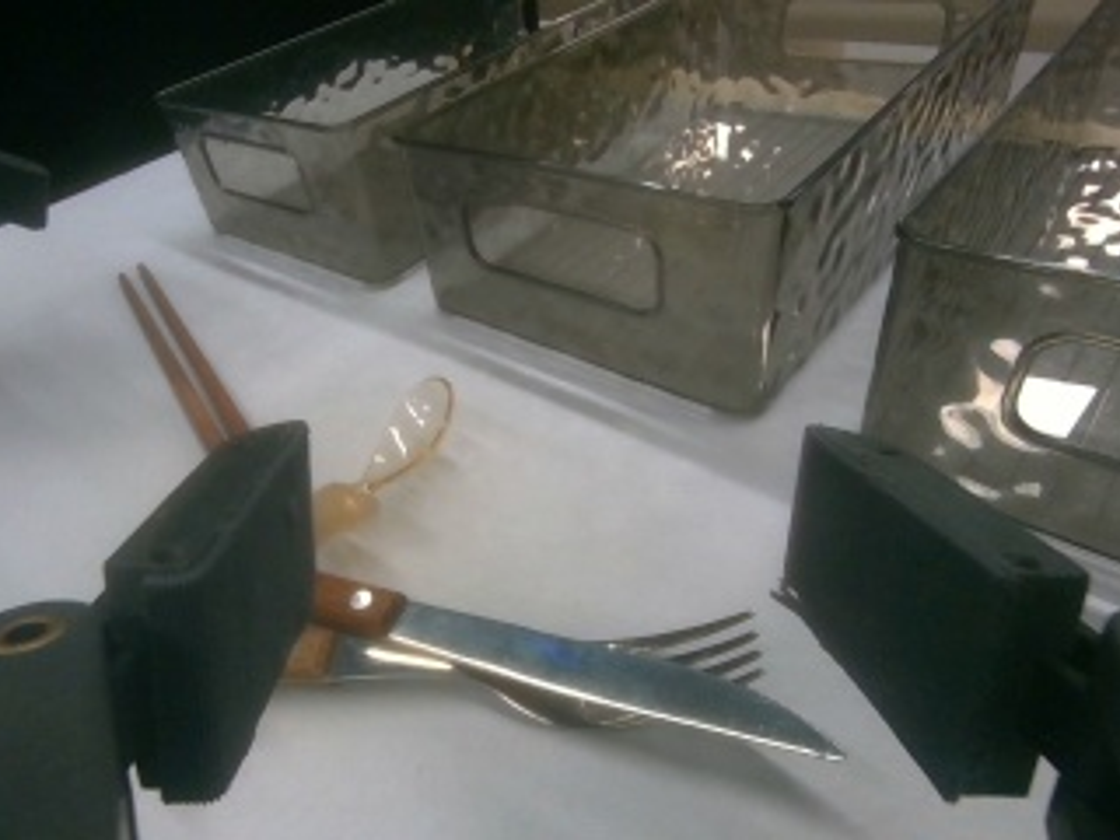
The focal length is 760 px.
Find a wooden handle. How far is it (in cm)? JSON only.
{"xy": [355, 607], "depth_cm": 20.0}
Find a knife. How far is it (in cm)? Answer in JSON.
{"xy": [589, 673], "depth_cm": 18.0}
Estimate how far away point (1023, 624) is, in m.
0.06
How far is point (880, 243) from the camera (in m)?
0.28
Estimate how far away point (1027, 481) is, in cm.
19.2
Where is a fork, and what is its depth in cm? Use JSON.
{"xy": [337, 656], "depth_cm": 19.3}
